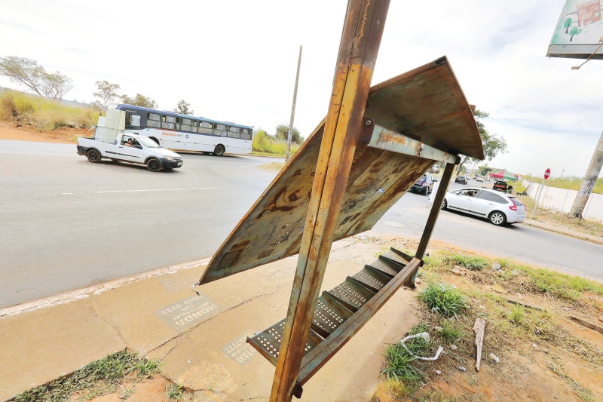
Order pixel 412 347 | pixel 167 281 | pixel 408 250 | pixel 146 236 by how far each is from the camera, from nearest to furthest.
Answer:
1. pixel 412 347
2. pixel 167 281
3. pixel 146 236
4. pixel 408 250

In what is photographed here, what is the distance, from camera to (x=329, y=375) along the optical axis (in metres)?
2.18

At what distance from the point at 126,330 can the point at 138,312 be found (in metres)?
0.27

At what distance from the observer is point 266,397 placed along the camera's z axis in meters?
1.91

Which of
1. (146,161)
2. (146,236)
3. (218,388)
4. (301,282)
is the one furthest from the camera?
(146,161)

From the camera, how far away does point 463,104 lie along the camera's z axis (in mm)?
1239

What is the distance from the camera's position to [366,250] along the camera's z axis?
209 inches

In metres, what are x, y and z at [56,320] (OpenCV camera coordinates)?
(-2.28, 1.11, 2.39)

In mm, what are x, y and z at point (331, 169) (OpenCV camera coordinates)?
(117, -125, 1010)

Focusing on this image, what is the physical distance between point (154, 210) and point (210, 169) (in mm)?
8144

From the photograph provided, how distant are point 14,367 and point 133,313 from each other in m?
0.83

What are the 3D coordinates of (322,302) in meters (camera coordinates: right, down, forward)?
(0.19, 0.91, 2.31)

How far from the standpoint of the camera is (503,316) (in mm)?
3371

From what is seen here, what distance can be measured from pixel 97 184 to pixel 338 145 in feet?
29.8

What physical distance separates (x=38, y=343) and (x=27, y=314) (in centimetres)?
55

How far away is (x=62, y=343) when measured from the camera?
6.97 ft

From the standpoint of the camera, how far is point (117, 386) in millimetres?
1824

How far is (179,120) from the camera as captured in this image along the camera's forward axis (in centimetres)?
1795

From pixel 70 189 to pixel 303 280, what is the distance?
8.23 m

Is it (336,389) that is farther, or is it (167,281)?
(167,281)

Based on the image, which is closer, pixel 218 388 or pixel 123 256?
pixel 218 388

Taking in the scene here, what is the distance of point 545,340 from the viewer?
9.87ft

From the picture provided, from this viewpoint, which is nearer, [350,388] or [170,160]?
[350,388]
